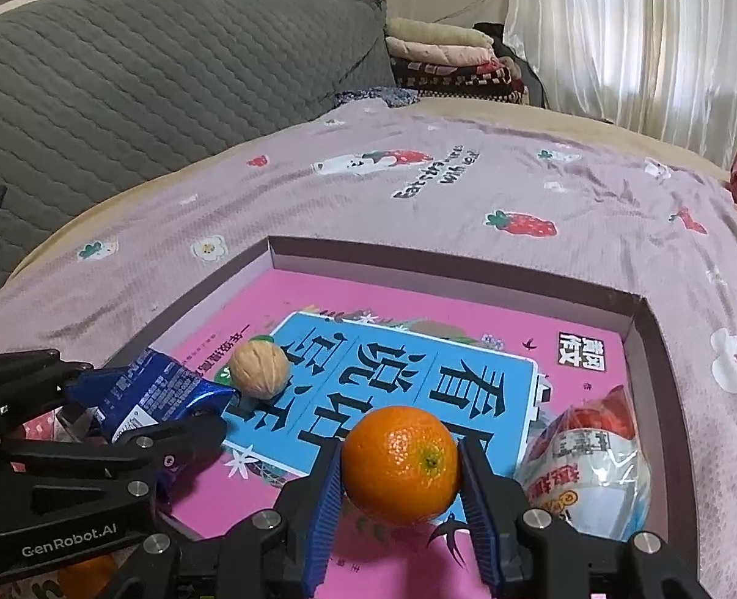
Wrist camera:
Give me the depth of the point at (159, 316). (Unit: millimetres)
Around 227 mm.

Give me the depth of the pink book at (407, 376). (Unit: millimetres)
Around 201 mm.

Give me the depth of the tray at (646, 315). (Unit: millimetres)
Around 194 mm.

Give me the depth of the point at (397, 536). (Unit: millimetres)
Around 124 mm.

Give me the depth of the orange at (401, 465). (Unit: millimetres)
Around 96 mm.

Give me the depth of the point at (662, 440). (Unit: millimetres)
Around 129 mm.

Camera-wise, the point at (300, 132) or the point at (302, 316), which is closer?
The point at (302, 316).

